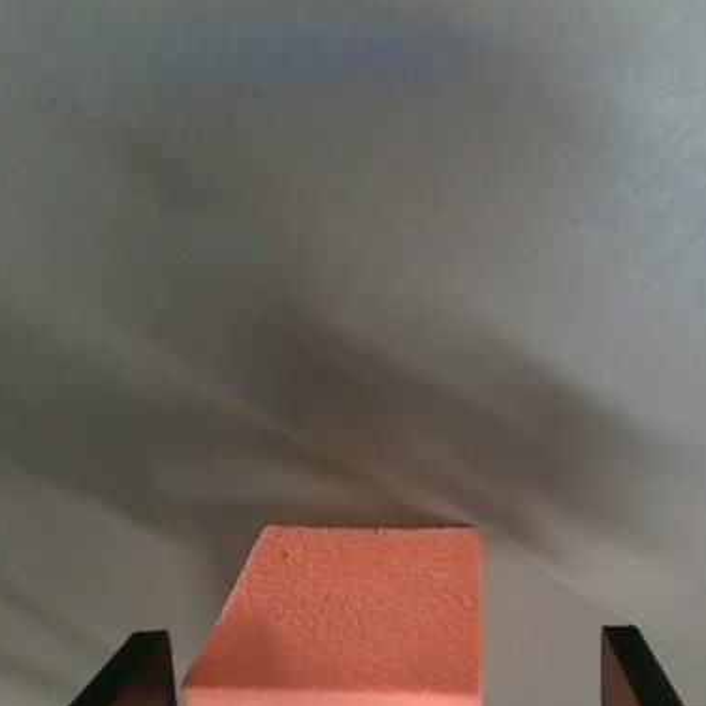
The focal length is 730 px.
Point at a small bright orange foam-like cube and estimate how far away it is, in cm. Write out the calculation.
Pixel: (330, 689)
Edges: (185, 681), (479, 681)
Size in pixels = 479 - 185 = 294 px
Actual size ≈ 5.5 cm
Distance = focal length × actual size / size in pixels = 730 × 5.5 / 294 = 13.7 cm
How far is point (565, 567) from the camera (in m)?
0.189
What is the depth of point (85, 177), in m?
0.162
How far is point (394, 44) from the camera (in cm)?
14.9
